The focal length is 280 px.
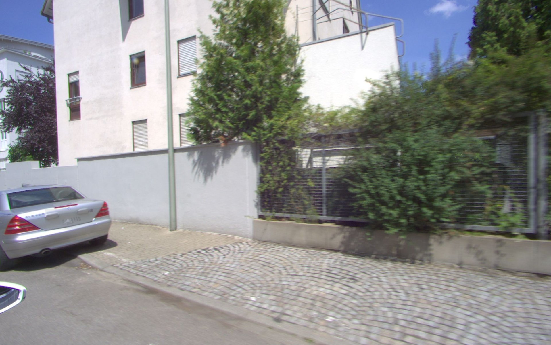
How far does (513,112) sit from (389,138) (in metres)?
1.95

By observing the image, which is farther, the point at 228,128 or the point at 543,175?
the point at 228,128

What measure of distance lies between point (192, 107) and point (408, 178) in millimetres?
4475

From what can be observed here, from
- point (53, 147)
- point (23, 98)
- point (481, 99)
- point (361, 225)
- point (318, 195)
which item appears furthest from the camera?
point (53, 147)

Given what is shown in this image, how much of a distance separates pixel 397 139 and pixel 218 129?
12.2 feet

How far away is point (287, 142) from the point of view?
18.4 ft

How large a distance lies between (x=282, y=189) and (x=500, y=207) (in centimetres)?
346

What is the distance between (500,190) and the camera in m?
3.98

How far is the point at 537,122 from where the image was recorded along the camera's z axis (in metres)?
3.66

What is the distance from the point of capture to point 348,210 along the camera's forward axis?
538 cm

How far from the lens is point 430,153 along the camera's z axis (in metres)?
4.02

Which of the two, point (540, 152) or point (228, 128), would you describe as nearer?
point (540, 152)

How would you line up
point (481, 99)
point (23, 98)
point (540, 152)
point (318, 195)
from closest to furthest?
point (540, 152)
point (481, 99)
point (318, 195)
point (23, 98)

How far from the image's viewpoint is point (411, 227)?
4303 mm

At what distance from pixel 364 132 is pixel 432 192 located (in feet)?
4.61

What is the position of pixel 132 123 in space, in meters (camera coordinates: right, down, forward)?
(-6.08, -2.00, 12.07)

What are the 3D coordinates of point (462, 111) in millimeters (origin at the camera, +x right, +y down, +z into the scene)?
(2566, -807, 3895)

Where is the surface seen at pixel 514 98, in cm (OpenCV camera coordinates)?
(314, -93, 372)

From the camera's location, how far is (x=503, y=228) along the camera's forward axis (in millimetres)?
3839

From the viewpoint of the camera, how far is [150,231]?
6964mm

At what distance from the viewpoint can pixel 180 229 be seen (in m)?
7.05

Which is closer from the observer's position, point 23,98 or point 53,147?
point 23,98

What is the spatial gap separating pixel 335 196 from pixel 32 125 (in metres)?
18.8
